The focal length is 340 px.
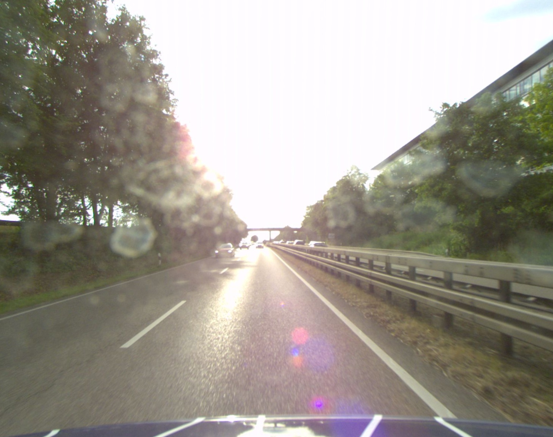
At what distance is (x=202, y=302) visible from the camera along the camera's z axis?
9.23 meters

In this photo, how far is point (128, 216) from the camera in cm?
2932

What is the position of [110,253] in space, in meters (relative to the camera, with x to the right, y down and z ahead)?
(-11.43, 2.39, 22.90)

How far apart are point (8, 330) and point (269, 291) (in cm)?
679

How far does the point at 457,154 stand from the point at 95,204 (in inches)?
974

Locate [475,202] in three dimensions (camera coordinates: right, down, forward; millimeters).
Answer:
(13462, -1043, 24156)

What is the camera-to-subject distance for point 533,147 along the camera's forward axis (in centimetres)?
2343

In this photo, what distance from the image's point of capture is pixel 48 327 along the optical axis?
6.79 metres

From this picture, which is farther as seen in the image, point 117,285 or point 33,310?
point 117,285

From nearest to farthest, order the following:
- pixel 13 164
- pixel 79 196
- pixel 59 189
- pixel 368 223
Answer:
pixel 13 164 < pixel 59 189 < pixel 79 196 < pixel 368 223

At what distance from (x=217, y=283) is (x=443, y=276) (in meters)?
9.59

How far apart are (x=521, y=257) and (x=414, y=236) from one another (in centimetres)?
1901

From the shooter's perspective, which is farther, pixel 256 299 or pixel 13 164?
pixel 13 164

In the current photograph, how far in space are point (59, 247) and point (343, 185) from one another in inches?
1862

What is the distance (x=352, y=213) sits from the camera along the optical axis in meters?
58.2

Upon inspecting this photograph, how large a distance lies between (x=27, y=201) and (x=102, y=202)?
19.3 feet

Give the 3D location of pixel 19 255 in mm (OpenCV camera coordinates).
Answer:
(-12286, 1764, 15771)

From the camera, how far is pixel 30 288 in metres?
13.8

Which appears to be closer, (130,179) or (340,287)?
(340,287)

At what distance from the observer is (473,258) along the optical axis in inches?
1010

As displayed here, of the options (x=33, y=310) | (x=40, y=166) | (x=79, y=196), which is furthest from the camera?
(x=79, y=196)

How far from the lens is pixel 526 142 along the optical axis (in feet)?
76.6

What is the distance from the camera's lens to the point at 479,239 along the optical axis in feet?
84.9
